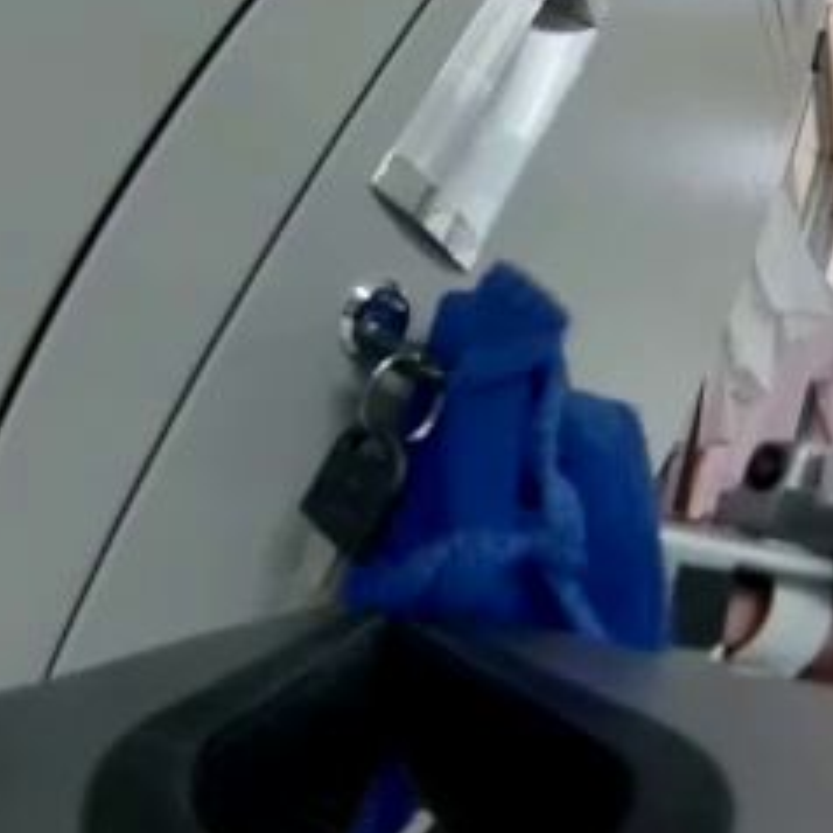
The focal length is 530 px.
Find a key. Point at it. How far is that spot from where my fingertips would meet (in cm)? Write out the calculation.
Where the fingertips would meet: pixel (407, 586), depth: about 11.0 cm
Key: pixel (351, 495), depth: about 10.7 cm
Ahead = object depth - fingertip depth = 10.7 - 11.0 = -0.3 cm
Right of the fingertips: about -1.2 cm
Down from the fingertips: about -2.2 cm
Straight-line distance = sqrt(ahead^2 + right^2 + down^2) = sqrt((-0.3)^2 + (-1.2)^2 + (-2.2)^2) = 2.5 cm
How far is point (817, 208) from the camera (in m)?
3.665
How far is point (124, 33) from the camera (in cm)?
7.9
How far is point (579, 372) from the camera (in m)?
0.206
